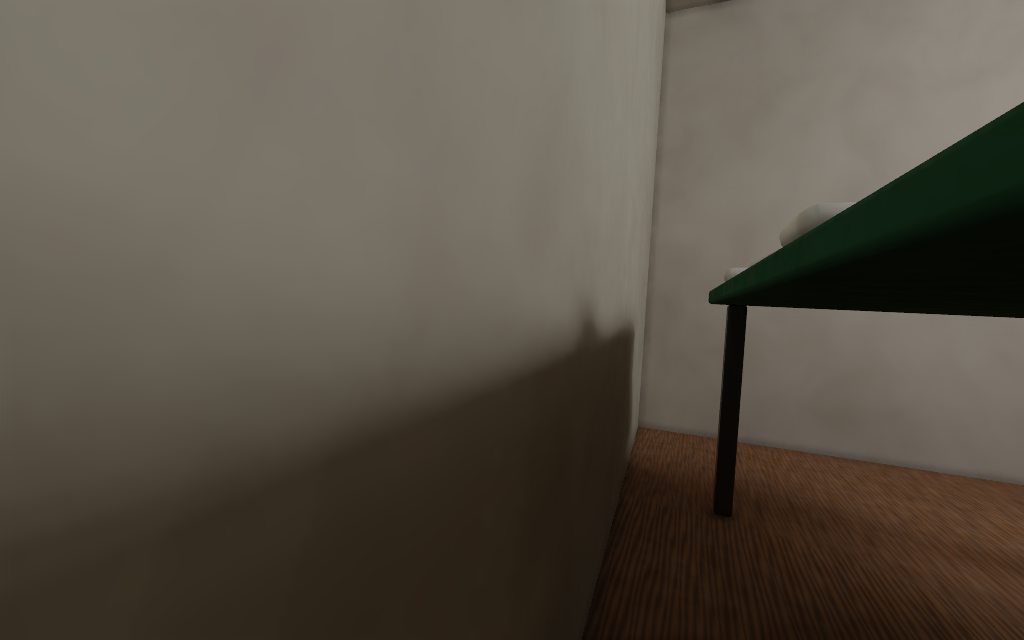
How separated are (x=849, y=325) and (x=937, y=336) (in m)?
0.334

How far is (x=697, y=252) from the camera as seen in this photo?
87.49 inches

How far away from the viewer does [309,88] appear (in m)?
0.134

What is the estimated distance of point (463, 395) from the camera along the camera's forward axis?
0.253 meters

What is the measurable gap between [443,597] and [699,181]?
2.431 metres

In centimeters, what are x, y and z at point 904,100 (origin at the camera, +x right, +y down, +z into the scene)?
(185.4, -103.7, 189.9)

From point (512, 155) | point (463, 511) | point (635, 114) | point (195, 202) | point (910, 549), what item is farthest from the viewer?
point (910, 549)

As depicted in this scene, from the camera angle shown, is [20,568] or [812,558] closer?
[20,568]

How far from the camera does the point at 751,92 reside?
2124 mm

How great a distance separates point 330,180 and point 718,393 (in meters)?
2.408

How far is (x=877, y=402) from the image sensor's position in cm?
194.3

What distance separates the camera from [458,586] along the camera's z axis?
26.4 cm

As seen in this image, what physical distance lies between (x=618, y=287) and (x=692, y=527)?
0.819 m

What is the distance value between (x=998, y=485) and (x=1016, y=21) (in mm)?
2026

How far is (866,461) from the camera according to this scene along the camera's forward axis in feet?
6.421

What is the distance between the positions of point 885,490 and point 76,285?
2.317 m

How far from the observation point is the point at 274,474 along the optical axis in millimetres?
131

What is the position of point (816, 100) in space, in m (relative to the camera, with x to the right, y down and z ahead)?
(1.531, -1.104, 2.022)

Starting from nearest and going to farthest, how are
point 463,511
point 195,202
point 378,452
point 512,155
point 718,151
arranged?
point 195,202 → point 378,452 → point 463,511 → point 512,155 → point 718,151

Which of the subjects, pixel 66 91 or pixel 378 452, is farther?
pixel 378 452

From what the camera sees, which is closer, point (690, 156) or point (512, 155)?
point (512, 155)

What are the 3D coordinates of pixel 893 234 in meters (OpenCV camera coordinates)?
(0.250, -0.056, 0.264)

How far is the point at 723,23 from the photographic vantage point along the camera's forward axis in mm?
2169
